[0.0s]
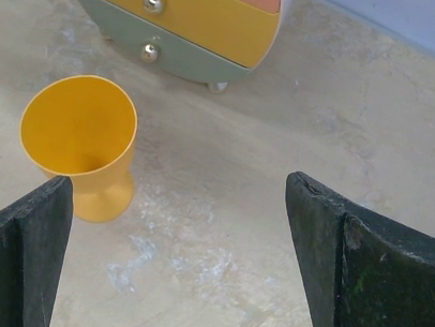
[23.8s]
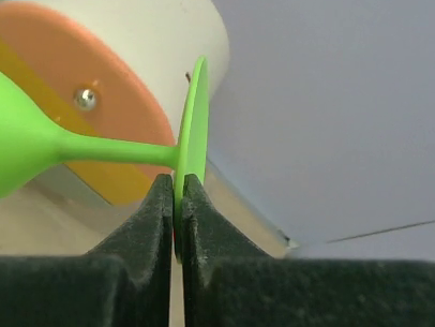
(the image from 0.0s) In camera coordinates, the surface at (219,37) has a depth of 40.0 centimetres.
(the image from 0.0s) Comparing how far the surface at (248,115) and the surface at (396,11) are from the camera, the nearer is the surface at (248,115).
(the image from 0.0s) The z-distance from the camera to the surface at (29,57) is 49.1 centimetres.
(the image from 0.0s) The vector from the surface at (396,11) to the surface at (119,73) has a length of 39.5 centimetres.
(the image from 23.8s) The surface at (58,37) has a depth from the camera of 31.4 centimetres.
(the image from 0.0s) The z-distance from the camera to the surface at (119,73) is 50.5 centimetres.
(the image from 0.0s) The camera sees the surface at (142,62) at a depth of 51.5 centimetres.
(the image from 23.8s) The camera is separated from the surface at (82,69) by 32.9 centimetres.
